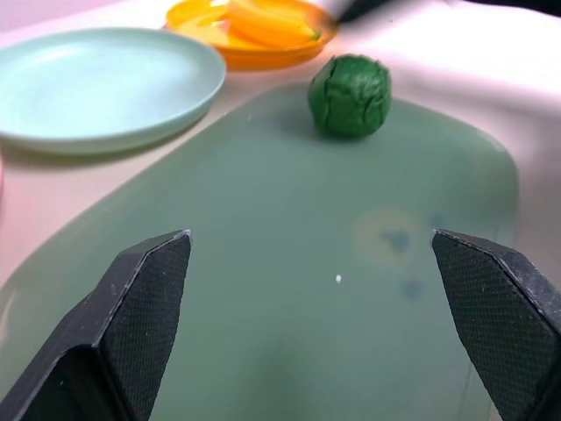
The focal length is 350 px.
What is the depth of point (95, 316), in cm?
6.0
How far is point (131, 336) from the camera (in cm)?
6.5
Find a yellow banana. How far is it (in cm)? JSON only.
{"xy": [272, 26], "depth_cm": 39.4}
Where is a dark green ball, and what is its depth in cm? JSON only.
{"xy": [349, 92], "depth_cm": 22.6}
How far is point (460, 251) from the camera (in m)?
0.086
